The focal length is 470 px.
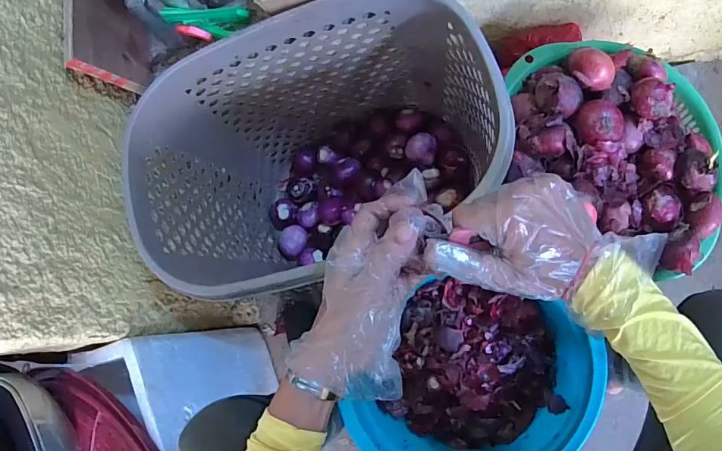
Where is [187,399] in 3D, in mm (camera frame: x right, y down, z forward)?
(-237, 228, 568)

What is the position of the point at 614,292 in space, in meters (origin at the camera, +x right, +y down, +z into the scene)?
(0.177, 0.045, 0.292)

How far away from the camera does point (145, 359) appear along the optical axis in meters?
0.532

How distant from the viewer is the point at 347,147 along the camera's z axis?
84.8 centimetres

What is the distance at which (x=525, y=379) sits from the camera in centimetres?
70.1

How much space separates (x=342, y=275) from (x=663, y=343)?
0.241m

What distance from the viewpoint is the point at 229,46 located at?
548 mm

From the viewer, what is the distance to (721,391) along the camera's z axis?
244 mm

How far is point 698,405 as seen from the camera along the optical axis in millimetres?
249

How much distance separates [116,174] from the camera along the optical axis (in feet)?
1.879

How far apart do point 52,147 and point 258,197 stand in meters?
0.448

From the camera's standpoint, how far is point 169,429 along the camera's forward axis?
1.668 feet

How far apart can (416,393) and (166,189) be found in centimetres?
49.8

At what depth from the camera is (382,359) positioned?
324 millimetres

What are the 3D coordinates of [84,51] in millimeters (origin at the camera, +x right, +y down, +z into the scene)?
(-351, -226, 489)
